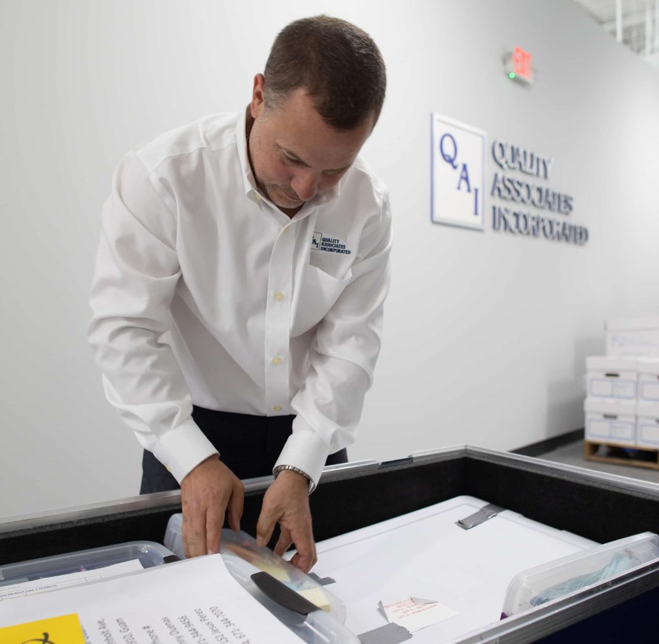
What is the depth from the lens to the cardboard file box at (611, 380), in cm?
378.5
